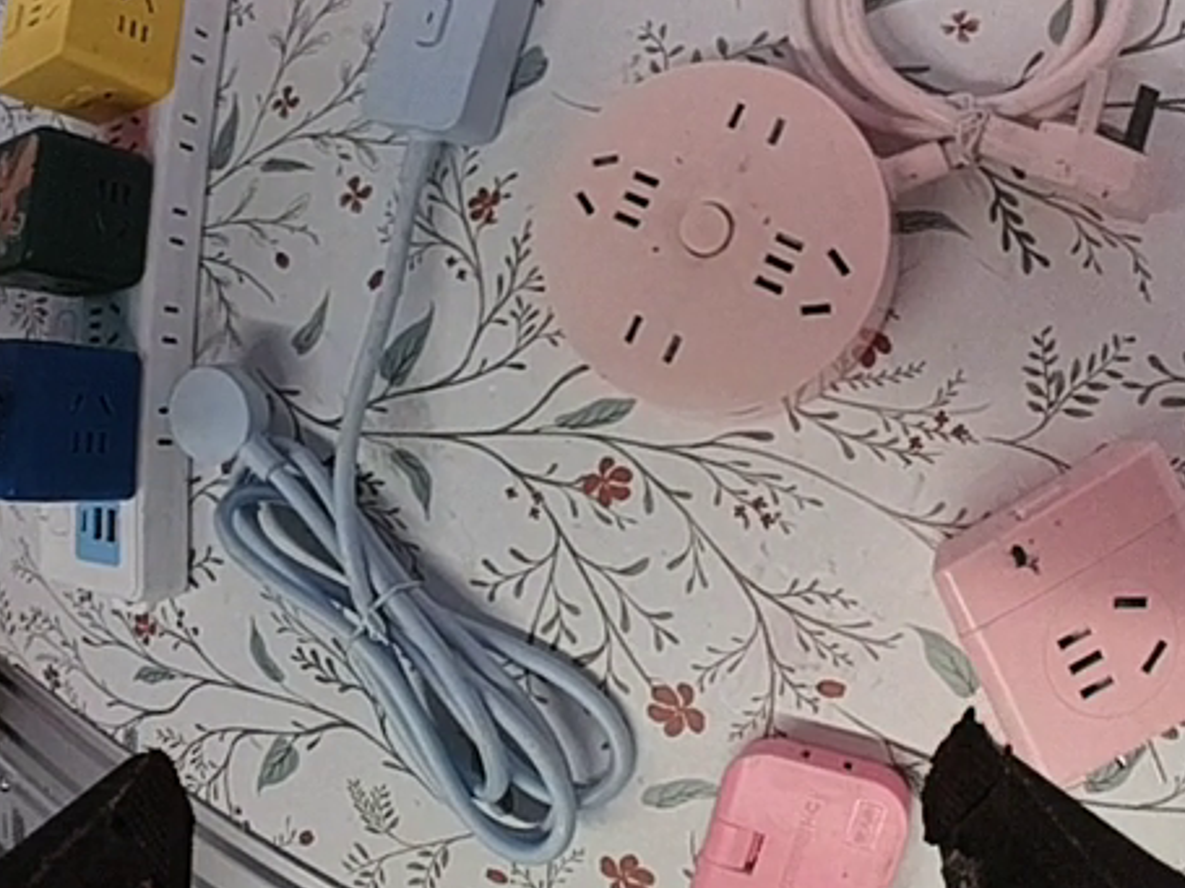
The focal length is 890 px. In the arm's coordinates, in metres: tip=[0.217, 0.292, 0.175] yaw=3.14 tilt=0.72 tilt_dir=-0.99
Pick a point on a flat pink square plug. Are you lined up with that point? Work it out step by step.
Flat pink square plug: pixel (798, 855)
Spot straight below the gripper: (812, 606)
Offset right in the picture: about -0.001 m
Offset up in the picture: about -0.071 m
Picture right, in the arm's axes = (cos(yaw), sin(yaw)) = (cos(3.14), sin(3.14)) = (-1.000, 0.002)
Picture up, in the arm's axes = (-sin(yaw), cos(yaw)) = (-0.002, -1.000)
Move = offset right * picture right + offset up * picture up = -0.001 * (-1.000, 0.002) + (-0.071) * (-0.002, -1.000) = (0.001, 0.071) m
Target = tip + move = (0.217, 0.292) + (0.001, 0.071) = (0.218, 0.363) m
Distance to move = sqrt(0.001^2 + 0.071^2) = 0.071 m
Lined up (within 0.02 m)? 0.071 >= 0.02, so no
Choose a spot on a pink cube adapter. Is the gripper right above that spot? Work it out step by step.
Pink cube adapter: pixel (1089, 641)
Spot straight below the gripper: (812, 606)
Offset right in the picture: about 0.072 m
Offset up in the picture: about -0.001 m
Picture right, in the arm's axes = (cos(yaw), sin(yaw)) = (cos(3.14), sin(3.14)) = (-1.000, 0.002)
Picture up, in the arm's axes = (-sin(yaw), cos(yaw)) = (-0.002, -1.000)
Move = offset right * picture right + offset up * picture up = 0.072 * (-1.000, 0.002) + (-0.001) * (-0.002, -1.000) = (-0.072, 0.001) m
Target = tip + move = (0.217, 0.292) + (-0.072, 0.001) = (0.145, 0.293) m
Distance to move = sqrt((-0.072)^2 + 0.001^2) = 0.072 m
Lined up (within 0.02 m)? 0.072 >= 0.02, so no
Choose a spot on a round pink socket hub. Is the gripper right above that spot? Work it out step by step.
Round pink socket hub: pixel (712, 235)
Spot straight below the gripper: (812, 606)
Offset right in the picture: about -0.017 m
Offset up in the picture: about 0.104 m
Picture right, in the arm's axes = (cos(yaw), sin(yaw)) = (cos(3.14), sin(3.14)) = (-1.000, 0.002)
Picture up, in the arm's axes = (-sin(yaw), cos(yaw)) = (-0.002, -1.000)
Move = offset right * picture right + offset up * picture up = -0.017 * (-1.000, 0.002) + 0.104 * (-0.002, -1.000) = (0.017, -0.104) m
Target = tip + move = (0.217, 0.292) + (0.017, -0.104) = (0.234, 0.188) m
Distance to move = sqrt(0.017^2 + (-0.104)^2) = 0.105 m
Lined up (within 0.02 m)? 0.105 >= 0.02, so no
